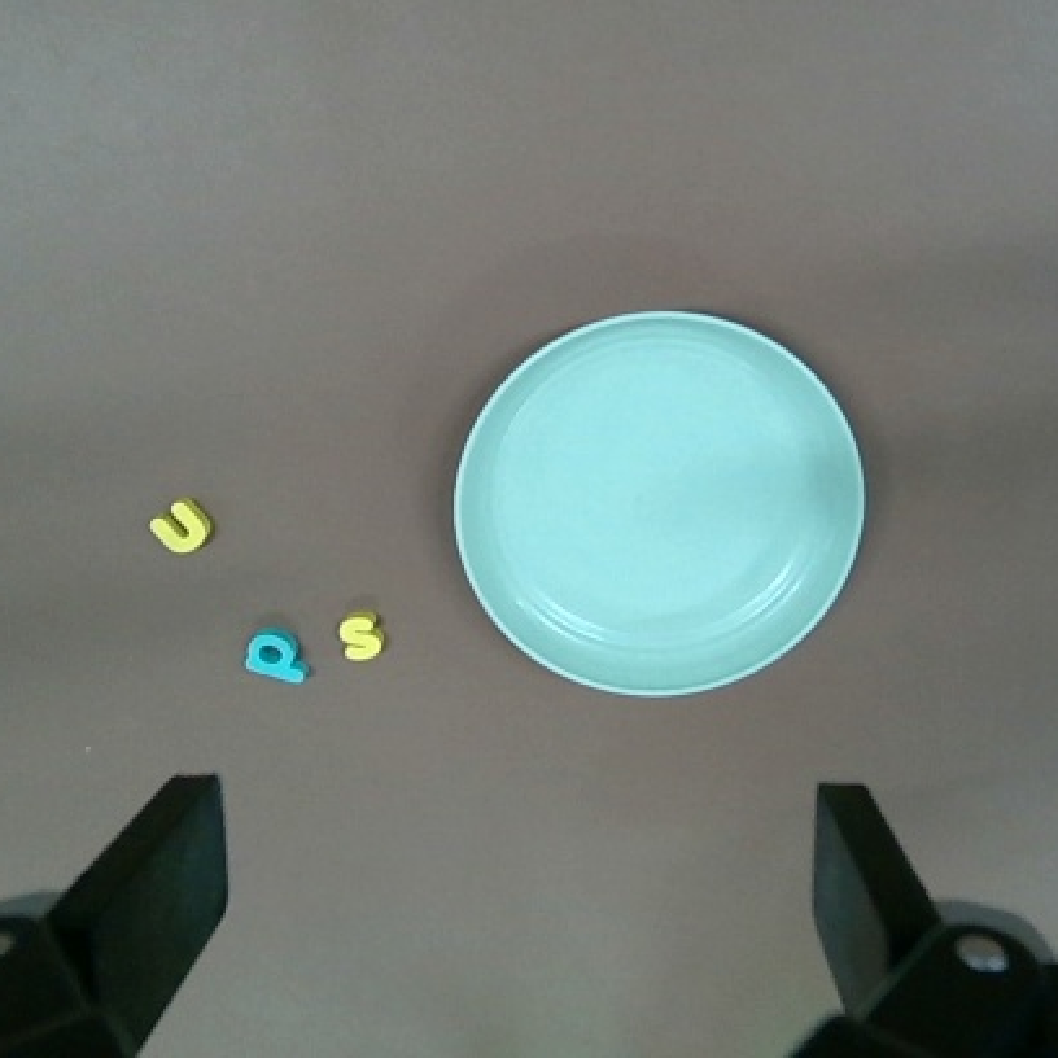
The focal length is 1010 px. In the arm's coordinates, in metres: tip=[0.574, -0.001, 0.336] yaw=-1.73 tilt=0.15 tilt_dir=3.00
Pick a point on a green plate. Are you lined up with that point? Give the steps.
Green plate: at (659, 501)
Where the gripper would land: (562, 383)
Gap right in the image ~ 0.047 m
Gap up in the image ~ -0.062 m
Image right, in the arm's axes = (cos(yaw), sin(yaw)) = (cos(-1.73), sin(-1.73)) = (-0.159, -0.987)
Image up, in the arm's axes = (-sin(yaw), cos(yaw)) = (0.987, -0.159)
Move = gap right * image right + gap up * image up = 0.047 * (-0.159, -0.987) + (-0.062) * (0.987, -0.159) = (-0.069, -0.037) m
Goal = tip + move = (0.574, -0.001) + (-0.069, -0.037) = (0.505, -0.038) m
Distance to move = sqrt((-0.069)**2 + (-0.037)**2) = 0.078 m
Lined up (within 0.02 m)? 0.078 >= 0.02, so no
